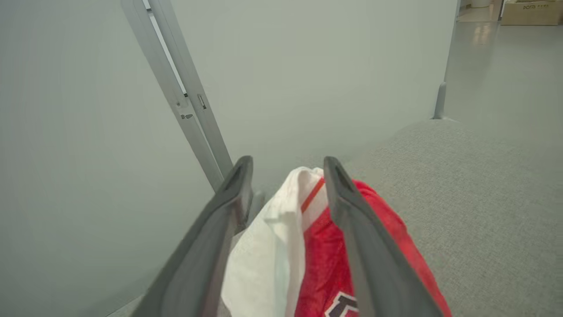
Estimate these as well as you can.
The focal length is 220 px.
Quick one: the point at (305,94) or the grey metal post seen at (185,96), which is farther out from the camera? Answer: The more distant is the point at (305,94).
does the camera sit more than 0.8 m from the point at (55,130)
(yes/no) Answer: No.
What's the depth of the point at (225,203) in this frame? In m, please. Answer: Roughly 0.081 m.
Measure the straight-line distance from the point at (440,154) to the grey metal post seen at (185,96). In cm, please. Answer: 48.3 cm
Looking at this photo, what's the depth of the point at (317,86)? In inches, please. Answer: About 23.4 in.
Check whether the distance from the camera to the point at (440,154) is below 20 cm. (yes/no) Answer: No.
